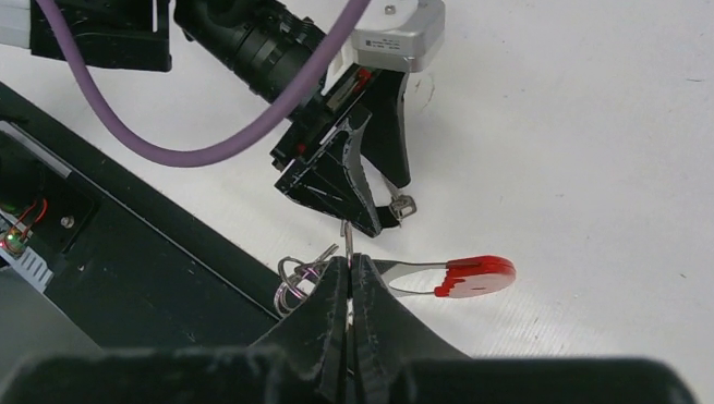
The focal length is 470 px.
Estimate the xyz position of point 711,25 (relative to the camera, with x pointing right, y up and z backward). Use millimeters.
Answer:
(320, 160, -424)

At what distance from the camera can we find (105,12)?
0.263m

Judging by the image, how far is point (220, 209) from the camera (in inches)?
19.30

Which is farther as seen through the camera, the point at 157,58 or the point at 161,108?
the point at 161,108

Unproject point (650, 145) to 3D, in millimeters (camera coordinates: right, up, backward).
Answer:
(257, 50, -410)

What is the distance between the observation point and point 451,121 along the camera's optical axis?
0.457m

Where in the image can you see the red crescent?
(475, 276)

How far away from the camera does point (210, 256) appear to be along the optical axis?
48.0 centimetres

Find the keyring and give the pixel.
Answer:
[300,280]

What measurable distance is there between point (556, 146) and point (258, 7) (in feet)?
0.948

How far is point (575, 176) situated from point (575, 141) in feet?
0.112

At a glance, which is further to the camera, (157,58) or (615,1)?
(615,1)

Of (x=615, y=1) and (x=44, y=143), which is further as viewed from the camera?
(x=44, y=143)

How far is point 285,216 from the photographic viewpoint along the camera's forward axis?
47.2cm

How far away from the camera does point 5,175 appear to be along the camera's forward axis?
50.1 centimetres

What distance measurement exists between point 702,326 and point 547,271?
0.395 feet

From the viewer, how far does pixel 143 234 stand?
50.3 centimetres

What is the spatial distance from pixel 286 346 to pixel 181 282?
0.438 meters

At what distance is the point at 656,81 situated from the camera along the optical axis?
42.2 centimetres
